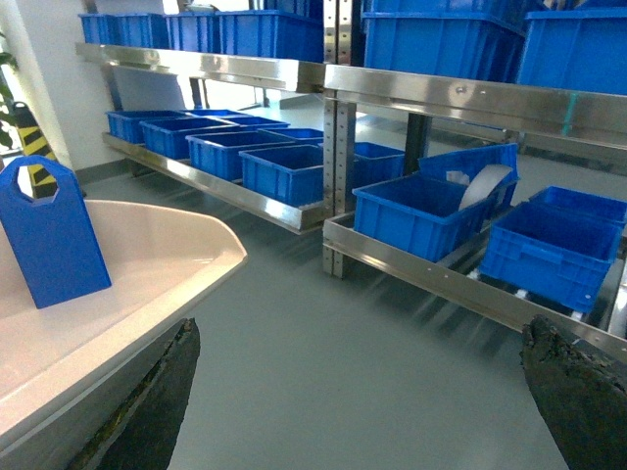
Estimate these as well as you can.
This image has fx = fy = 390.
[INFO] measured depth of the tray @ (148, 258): 0.30 metres
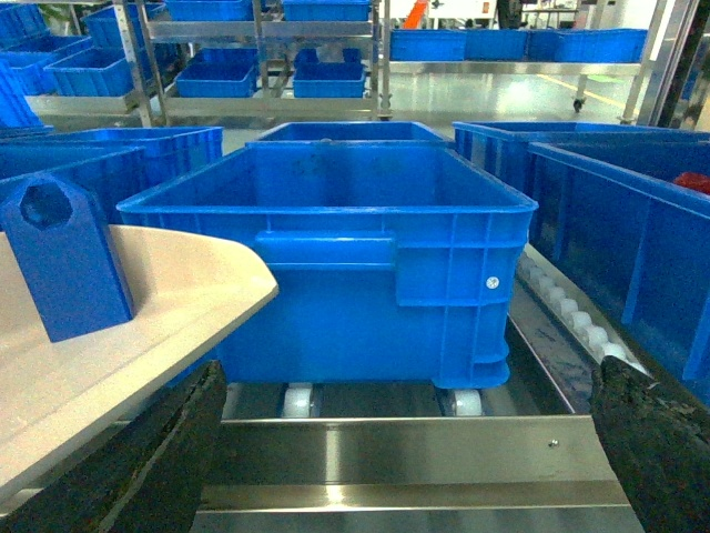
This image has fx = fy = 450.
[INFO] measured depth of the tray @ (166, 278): 0.31 metres
